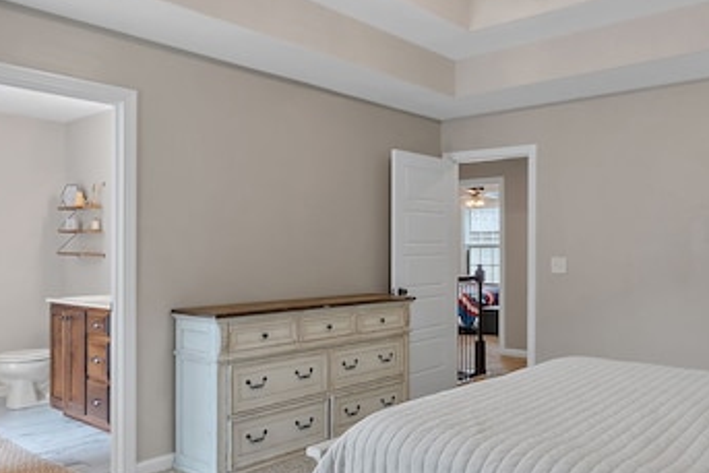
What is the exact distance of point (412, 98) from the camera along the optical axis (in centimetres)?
458

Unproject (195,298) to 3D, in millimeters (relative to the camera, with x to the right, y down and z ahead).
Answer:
(-889, 368, 3802)

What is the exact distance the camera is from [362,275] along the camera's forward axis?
4713mm

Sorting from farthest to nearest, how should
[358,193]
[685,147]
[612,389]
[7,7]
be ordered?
[358,193] > [685,147] > [7,7] > [612,389]

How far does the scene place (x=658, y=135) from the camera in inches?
155

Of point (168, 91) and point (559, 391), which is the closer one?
point (559, 391)

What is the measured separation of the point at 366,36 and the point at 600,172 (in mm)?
1883

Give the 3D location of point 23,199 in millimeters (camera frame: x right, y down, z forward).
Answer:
(-2702, -298, 5807)

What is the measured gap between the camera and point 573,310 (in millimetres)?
4391

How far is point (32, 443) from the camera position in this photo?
14.1ft

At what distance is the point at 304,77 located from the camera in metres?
4.17

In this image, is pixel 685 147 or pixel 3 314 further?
pixel 3 314

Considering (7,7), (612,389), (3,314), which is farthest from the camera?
(3,314)

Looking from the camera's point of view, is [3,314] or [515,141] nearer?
[515,141]

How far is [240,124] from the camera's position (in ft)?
13.2

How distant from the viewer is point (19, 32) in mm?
3235

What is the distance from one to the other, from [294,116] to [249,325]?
152 centimetres

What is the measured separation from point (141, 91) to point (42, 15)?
535 mm

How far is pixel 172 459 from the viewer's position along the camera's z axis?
12.1ft

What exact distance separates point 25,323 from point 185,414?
283cm

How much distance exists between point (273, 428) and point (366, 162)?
82.1 inches

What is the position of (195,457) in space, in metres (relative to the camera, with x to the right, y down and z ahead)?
(-0.84, 1.22, 3.54)

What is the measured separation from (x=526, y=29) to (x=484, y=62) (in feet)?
1.72
